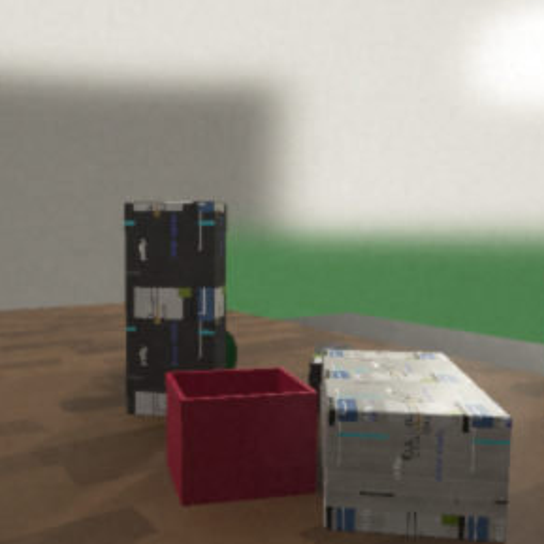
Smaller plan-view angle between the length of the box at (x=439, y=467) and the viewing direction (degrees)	4 deg
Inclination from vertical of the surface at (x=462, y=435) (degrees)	0 deg
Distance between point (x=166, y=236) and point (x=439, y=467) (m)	0.261 meters
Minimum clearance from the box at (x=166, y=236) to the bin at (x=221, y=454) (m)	0.076 meters
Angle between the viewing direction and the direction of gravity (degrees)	86 deg
